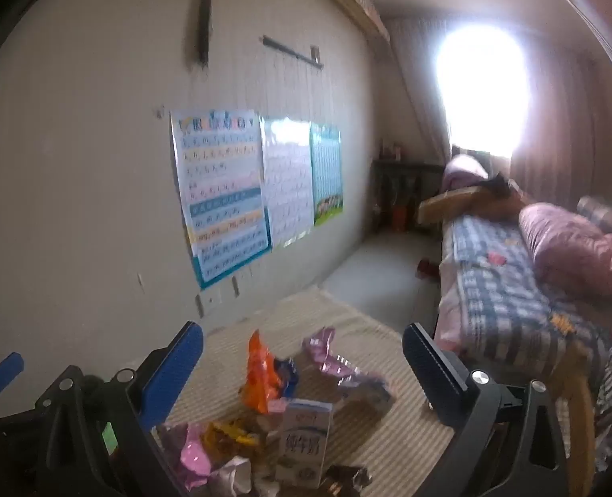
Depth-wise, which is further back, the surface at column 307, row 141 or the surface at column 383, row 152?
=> surface at column 383, row 152
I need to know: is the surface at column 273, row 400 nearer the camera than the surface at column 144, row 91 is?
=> yep
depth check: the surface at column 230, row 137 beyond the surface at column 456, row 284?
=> yep
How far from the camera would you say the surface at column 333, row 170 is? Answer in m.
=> 1.504
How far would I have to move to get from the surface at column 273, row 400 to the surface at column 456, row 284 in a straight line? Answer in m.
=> 0.560
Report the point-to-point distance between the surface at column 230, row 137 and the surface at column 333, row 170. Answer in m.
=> 0.859
